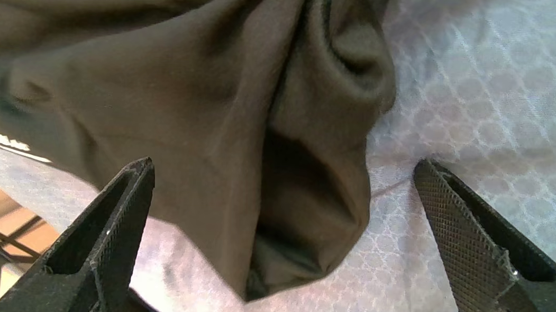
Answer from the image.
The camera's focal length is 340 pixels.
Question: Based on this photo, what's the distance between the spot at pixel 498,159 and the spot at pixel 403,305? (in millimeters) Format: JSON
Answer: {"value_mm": 72}

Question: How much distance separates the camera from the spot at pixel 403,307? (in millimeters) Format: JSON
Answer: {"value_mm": 144}

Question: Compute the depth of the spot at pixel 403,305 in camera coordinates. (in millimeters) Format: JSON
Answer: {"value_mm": 143}

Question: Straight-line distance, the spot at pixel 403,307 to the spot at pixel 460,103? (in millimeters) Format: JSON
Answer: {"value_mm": 88}

